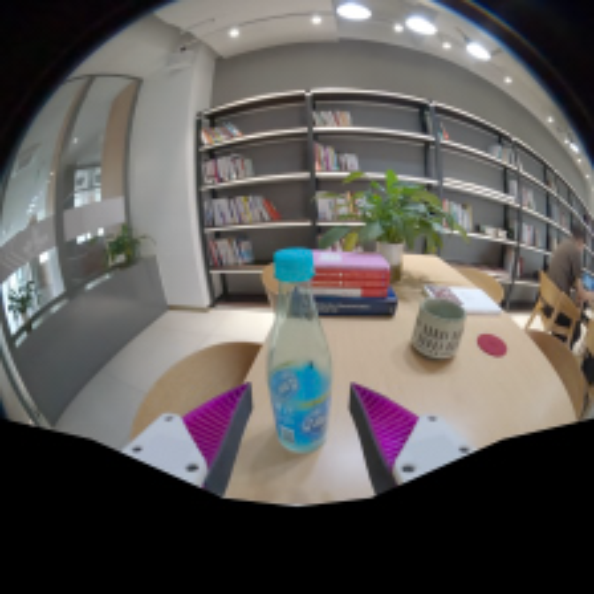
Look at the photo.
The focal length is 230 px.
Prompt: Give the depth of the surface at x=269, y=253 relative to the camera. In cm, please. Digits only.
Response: 233.9

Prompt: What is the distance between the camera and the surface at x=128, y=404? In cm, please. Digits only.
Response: 108.7

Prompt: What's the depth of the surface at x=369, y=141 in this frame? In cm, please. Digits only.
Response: 170.1

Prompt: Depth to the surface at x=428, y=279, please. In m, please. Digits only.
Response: 0.745

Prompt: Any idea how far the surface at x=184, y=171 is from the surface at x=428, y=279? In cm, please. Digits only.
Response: 211.5

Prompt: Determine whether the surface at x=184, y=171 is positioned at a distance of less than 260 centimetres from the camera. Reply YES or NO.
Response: YES

